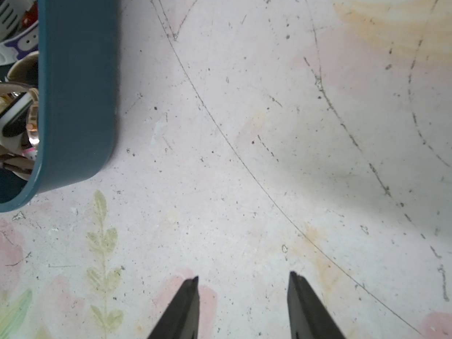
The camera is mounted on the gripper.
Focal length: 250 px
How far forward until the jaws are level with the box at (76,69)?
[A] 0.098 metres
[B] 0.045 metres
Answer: A
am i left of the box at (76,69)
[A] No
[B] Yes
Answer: A
